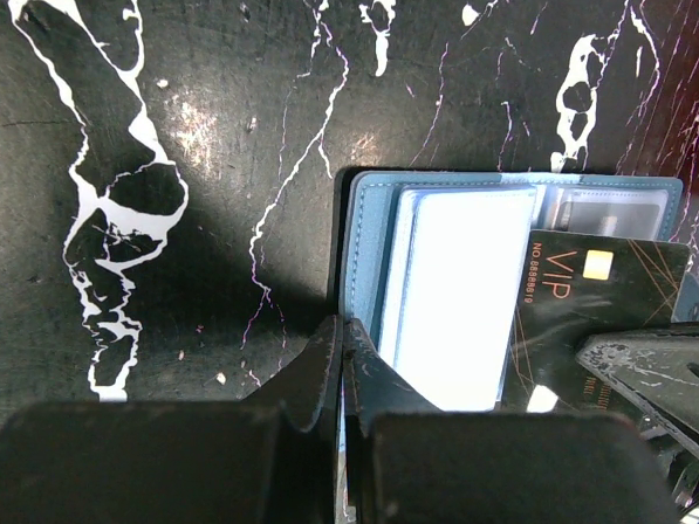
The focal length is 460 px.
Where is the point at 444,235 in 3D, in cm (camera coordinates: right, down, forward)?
(3.1, -0.9, 14.9)

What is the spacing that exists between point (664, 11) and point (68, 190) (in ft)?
0.717

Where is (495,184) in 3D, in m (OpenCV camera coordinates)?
(0.052, -0.028, 0.163)

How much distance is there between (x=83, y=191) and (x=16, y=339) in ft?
0.130

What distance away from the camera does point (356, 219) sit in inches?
5.50

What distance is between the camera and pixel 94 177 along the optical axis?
10.4 centimetres

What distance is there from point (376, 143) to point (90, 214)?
7.9 cm

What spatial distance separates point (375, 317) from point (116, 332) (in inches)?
3.05

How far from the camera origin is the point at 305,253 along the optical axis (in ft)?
0.452

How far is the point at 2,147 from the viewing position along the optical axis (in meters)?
0.094

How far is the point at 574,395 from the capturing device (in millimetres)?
183

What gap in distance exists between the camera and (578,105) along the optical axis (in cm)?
17.4

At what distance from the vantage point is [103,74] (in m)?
0.099

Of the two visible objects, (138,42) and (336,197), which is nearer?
(138,42)

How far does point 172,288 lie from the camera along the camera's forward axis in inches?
4.79

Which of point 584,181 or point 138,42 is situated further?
point 584,181

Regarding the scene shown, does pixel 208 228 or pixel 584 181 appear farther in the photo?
pixel 584 181
